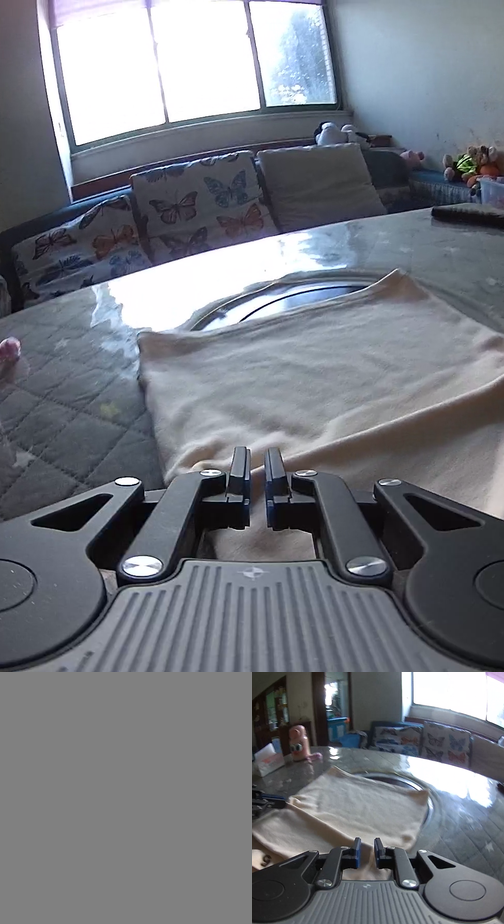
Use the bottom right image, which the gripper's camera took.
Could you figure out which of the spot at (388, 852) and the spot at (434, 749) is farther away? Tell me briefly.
The spot at (434, 749) lies farther out.
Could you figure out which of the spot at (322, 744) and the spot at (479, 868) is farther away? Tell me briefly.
The spot at (322, 744) lies farther out.
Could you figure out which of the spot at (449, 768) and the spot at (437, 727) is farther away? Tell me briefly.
The spot at (437, 727) lies farther out.
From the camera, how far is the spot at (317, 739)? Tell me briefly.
Roughly 2.45 metres.
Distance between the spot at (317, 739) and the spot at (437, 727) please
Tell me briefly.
~2.14 metres
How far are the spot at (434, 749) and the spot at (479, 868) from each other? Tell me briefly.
It comes to 1.61 metres.
